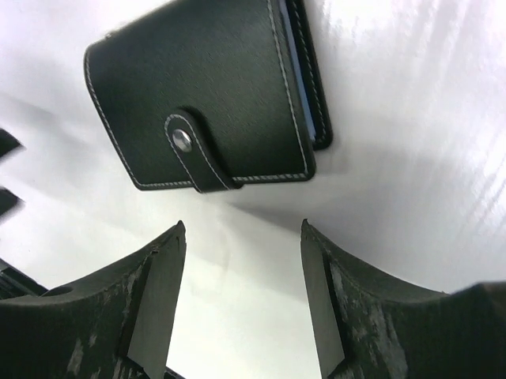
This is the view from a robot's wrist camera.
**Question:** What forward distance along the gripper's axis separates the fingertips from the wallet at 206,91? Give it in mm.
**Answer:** Along the tool axis, the wallet at 206,91 sits beyond the tool tip by 26 millimetres.

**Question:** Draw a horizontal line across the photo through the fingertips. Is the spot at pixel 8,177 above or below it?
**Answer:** The spot at pixel 8,177 appears above the fingertips in the photo.

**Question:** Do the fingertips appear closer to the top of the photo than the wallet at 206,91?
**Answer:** No.

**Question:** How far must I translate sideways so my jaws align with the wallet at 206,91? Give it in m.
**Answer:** I need to move sideways to line up with the wallet at 206,91, and the move is 0.012 metres left.

